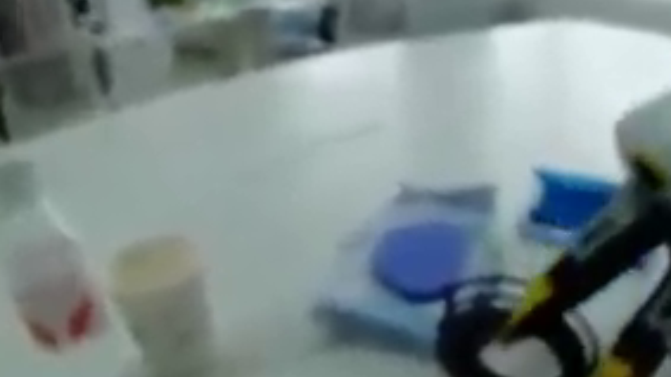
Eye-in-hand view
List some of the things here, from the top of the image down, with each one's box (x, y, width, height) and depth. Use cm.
1. white office chair: [218, 7, 59, 69]; 330.1 cm
2. white office chair: [102, 31, 71, 76]; 292.1 cm
3. light blue package: [313, 185, 190, 171]; 36.6 cm
4. blue round lid: [370, 221, 102, 82]; 41.1 cm

